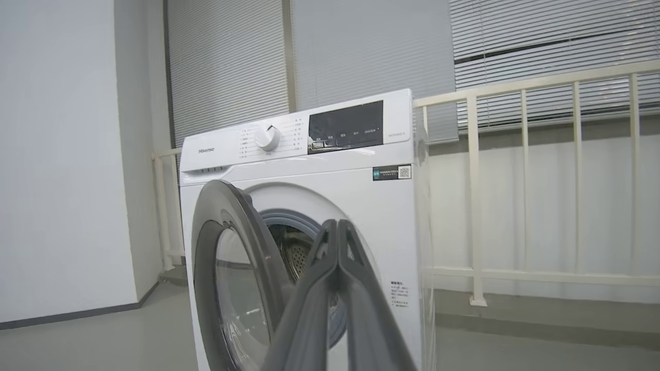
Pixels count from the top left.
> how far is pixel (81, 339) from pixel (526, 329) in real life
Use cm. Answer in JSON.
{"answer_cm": 192.7}
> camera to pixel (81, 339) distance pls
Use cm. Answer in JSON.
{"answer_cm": 111.5}
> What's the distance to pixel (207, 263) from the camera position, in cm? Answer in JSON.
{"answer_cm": 59.1}
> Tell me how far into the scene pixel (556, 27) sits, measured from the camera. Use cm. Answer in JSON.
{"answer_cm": 93.9}
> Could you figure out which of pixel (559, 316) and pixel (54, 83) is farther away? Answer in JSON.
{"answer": "pixel (54, 83)"}
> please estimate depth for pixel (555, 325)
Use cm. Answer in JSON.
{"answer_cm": 90.4}
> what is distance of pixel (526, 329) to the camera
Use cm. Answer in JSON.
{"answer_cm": 94.0}
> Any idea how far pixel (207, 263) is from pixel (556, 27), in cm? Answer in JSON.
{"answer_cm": 146.1}
